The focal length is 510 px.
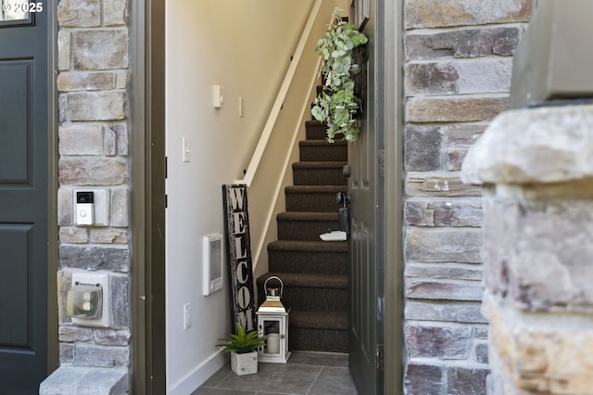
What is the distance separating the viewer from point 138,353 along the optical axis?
1.88m

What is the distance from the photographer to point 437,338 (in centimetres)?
164

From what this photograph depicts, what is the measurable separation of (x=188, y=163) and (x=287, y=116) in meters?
1.98

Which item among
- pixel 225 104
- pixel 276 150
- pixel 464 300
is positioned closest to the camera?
pixel 464 300

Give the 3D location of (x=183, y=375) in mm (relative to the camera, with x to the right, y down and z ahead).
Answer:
(-571, 900, 2580)

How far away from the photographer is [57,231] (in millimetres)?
1942

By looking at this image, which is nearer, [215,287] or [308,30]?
[215,287]

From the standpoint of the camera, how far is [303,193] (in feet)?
14.2

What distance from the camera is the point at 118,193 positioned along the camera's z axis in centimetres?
187

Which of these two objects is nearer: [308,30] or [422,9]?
[422,9]

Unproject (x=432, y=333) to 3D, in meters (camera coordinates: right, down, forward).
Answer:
(0.44, 0.44, 1.64)

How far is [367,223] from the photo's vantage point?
7.00 feet

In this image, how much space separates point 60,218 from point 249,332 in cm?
156

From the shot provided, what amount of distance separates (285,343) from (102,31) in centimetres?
204

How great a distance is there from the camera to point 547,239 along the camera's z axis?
0.53 metres

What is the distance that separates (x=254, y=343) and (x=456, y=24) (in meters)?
2.03

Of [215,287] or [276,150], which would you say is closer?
[215,287]

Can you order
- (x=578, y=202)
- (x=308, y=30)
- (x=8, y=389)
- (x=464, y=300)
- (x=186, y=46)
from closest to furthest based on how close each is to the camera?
(x=578, y=202) < (x=464, y=300) < (x=8, y=389) < (x=186, y=46) < (x=308, y=30)

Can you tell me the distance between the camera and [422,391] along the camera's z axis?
1.64 metres

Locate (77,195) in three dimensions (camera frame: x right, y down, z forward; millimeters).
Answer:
(-819, -9, 1901)

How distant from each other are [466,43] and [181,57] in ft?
4.83

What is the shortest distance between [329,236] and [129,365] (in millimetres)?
1828

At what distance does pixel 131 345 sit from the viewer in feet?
6.17
